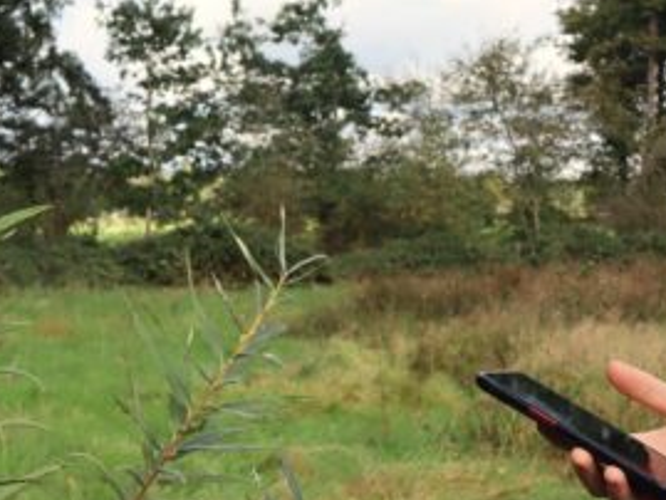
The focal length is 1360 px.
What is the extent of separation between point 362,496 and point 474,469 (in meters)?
0.84

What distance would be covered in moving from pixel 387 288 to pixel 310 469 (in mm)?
8108

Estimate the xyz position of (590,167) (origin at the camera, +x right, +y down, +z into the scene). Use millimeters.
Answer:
(5173, -1665, 27048)

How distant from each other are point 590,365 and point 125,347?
14.9ft

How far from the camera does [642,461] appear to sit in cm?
141

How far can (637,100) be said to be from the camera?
2927 centimetres

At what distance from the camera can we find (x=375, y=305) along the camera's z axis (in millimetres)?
14725

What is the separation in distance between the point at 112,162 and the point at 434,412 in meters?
19.9

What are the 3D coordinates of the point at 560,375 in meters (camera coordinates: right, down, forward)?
(1.49, 0.82, 8.82)

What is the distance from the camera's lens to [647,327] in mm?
11436

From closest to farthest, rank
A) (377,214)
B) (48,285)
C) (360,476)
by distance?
1. (360,476)
2. (48,285)
3. (377,214)

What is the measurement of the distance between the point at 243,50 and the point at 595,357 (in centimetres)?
2192

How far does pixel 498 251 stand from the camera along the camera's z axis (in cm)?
2316

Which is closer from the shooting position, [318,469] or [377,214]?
[318,469]

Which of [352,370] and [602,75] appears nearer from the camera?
[352,370]

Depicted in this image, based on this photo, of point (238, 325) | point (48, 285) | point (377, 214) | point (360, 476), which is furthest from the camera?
point (377, 214)

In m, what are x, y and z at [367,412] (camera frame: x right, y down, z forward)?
(0.24, 1.09, 9.16)

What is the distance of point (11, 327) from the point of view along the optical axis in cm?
97

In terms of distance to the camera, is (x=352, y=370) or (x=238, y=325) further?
(x=352, y=370)

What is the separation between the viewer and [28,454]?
765cm

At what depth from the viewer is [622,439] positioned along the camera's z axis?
4.67ft

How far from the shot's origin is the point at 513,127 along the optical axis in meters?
26.5

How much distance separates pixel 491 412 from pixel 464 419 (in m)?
0.20
